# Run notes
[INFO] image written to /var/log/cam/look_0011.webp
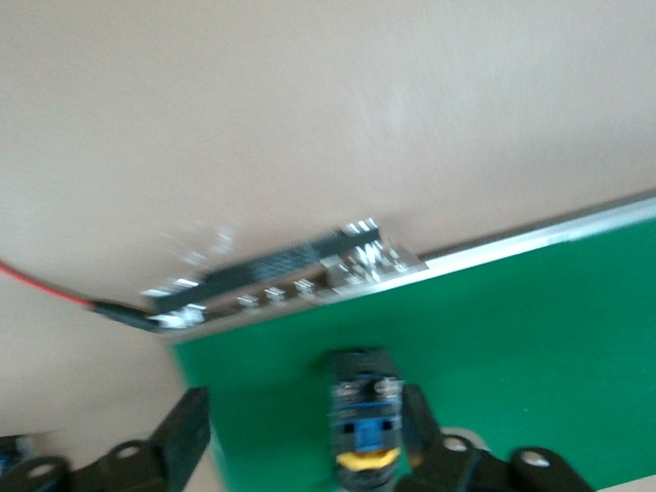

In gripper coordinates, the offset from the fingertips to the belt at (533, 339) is 0.11 m right, 0.01 m up and 0.04 m forward.
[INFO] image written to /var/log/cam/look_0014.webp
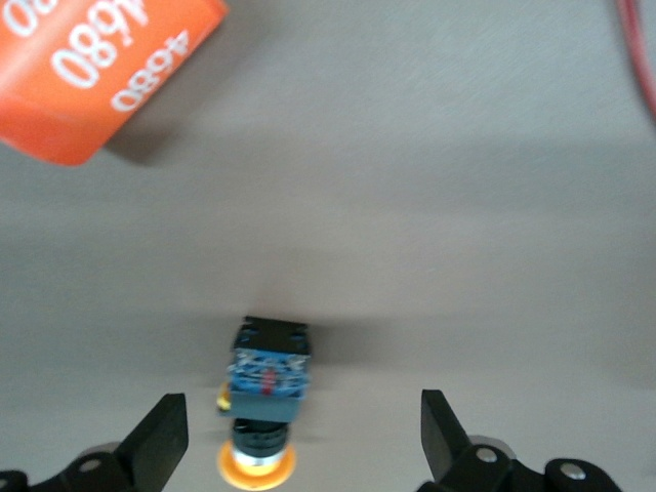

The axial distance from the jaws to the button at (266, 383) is 0.02 m.
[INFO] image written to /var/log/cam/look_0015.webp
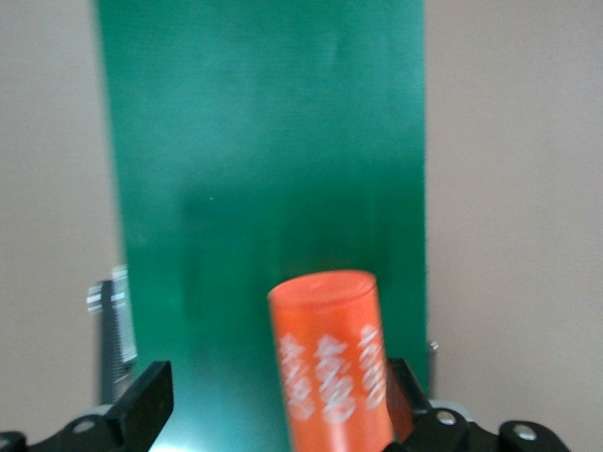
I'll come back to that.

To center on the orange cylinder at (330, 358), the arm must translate right.
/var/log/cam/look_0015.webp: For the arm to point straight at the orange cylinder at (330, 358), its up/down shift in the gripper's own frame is 0.01 m up.
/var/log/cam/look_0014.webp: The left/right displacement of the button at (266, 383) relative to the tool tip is 0.02 m left.
